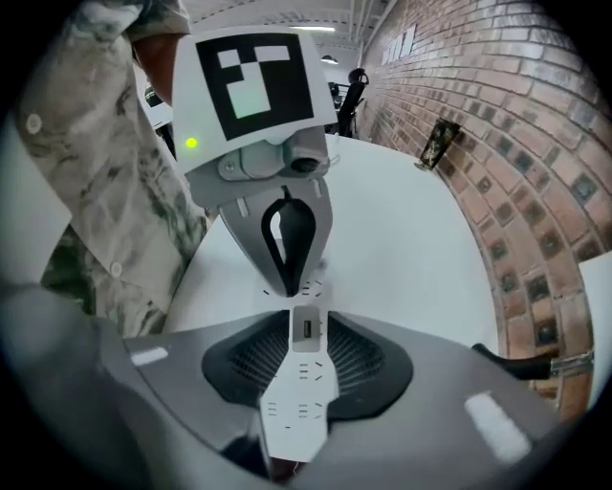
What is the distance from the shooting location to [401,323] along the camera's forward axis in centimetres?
15.6

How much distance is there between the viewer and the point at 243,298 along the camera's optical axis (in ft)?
0.543

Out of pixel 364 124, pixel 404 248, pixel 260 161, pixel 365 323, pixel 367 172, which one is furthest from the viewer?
pixel 364 124

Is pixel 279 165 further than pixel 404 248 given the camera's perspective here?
No

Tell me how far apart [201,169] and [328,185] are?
0.248m

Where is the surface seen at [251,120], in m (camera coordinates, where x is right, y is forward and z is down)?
(-0.033, 0.067, -0.071)

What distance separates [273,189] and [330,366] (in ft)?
0.627

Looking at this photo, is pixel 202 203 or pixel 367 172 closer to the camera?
pixel 202 203

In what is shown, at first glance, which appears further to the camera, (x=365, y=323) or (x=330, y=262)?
(x=330, y=262)

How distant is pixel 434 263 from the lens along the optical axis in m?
0.205

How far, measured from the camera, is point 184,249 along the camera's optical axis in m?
0.184

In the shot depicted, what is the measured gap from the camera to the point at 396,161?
400mm

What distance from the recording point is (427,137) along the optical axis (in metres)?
0.447

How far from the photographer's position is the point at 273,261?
12.8cm

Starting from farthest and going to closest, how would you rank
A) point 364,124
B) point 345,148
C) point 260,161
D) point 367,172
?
point 364,124 → point 345,148 → point 367,172 → point 260,161

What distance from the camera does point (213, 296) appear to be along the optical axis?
16.3 cm

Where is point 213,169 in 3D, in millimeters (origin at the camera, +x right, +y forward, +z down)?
(-73, 94, -56)

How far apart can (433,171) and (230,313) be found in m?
0.702

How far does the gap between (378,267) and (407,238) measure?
9.3 cm

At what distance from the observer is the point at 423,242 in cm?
22.8

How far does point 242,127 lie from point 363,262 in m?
0.204

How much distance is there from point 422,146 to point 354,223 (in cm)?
65.8

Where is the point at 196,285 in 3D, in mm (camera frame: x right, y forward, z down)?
(-156, 168, 62)
